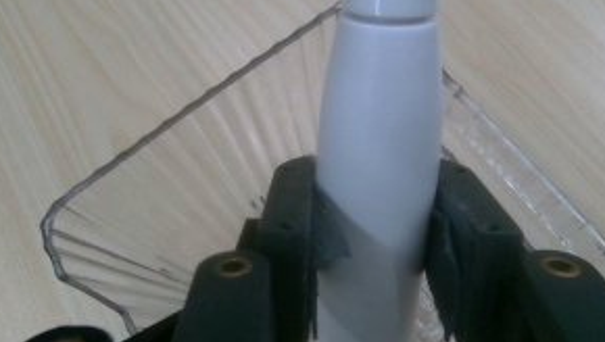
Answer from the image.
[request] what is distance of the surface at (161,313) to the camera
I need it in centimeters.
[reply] 19.6 centimeters
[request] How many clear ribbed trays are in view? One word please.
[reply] One
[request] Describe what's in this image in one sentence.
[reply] A dark gripper is holding a smooth whitish cylindrical object upright over a clear ribbed tray on a light wood-look surface.
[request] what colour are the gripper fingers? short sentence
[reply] The gripper fingers are black.
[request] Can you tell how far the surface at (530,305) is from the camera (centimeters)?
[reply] 6.4 centimeters
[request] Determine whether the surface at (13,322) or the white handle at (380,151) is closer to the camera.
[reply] the white handle at (380,151)
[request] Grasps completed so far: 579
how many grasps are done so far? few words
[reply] 579 grasps completed
